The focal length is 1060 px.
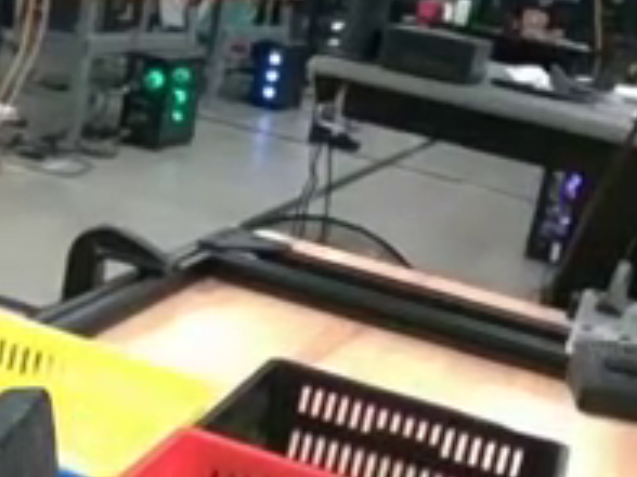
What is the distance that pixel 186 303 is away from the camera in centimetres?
75.8

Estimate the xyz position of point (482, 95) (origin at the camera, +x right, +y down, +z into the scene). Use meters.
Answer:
(0.184, -0.161, 1.186)

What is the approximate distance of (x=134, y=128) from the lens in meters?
4.43

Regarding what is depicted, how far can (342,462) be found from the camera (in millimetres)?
528

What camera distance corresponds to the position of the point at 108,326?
0.68 m

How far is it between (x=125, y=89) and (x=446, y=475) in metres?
4.05

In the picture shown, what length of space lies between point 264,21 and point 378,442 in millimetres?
4429

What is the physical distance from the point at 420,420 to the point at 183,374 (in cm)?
11.9

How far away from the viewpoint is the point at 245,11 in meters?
4.79

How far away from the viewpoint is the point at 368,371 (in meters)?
0.70

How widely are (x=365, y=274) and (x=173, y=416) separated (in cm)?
38.0

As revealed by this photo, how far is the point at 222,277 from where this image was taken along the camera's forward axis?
827 mm

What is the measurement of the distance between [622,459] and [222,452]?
30.8 centimetres

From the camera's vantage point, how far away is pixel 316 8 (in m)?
4.74

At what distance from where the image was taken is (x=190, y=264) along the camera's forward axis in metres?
0.80

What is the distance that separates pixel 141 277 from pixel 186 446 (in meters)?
0.33

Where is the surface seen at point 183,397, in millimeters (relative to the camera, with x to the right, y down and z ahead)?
(-63, 74, 489)

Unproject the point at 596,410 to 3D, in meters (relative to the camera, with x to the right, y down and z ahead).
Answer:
(0.116, 0.072, 0.442)
